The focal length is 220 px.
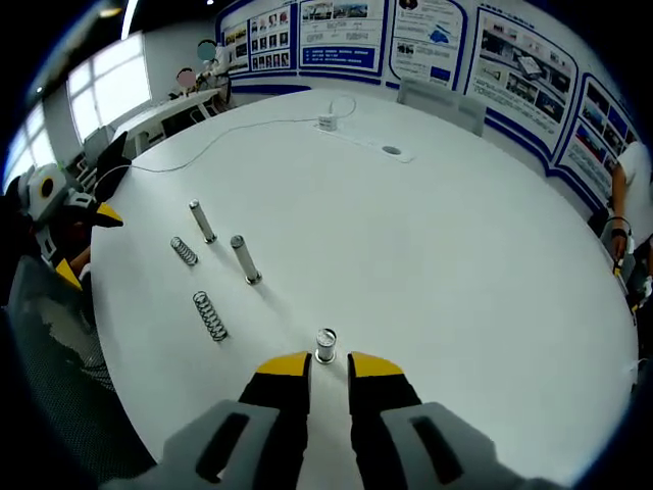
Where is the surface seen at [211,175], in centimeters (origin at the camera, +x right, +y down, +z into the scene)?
(-21.8, -14.1, 33.4)

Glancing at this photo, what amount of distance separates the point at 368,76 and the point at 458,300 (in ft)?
7.942

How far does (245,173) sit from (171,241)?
0.173 metres

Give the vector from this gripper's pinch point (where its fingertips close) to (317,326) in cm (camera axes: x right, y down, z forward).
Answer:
(-1.5, 0.3, 5.6)

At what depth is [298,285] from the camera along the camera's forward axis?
206mm

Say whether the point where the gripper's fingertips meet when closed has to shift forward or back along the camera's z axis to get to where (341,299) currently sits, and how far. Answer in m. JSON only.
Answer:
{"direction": "forward", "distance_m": 0.073}

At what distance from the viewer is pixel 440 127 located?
0.606m

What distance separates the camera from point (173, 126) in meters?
1.711

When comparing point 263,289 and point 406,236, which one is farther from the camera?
point 406,236

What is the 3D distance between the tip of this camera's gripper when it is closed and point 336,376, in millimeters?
48

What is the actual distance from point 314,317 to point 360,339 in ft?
0.147

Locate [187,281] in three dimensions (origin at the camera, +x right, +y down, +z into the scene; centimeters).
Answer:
(-15.9, 3.3, 20.0)

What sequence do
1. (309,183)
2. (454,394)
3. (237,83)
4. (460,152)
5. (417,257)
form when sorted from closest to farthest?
1. (454,394)
2. (417,257)
3. (309,183)
4. (460,152)
5. (237,83)

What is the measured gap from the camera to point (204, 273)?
0.208 m

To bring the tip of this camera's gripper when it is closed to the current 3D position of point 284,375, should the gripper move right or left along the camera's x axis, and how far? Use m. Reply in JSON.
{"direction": "left", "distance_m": 0.025}

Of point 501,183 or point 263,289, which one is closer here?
point 263,289

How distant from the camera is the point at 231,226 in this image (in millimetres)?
253

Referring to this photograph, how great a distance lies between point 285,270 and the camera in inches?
8.50

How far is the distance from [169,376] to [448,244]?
0.347 metres

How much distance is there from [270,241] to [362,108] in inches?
26.20

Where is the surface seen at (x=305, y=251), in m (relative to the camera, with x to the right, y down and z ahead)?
(-0.027, 0.000, 0.232)

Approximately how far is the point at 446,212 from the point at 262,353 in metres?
0.301

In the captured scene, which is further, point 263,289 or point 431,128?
point 431,128

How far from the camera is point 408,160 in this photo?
0.385m

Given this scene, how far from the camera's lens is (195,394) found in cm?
13.0

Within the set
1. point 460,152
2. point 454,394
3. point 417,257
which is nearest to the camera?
point 454,394

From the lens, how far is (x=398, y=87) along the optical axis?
1590mm
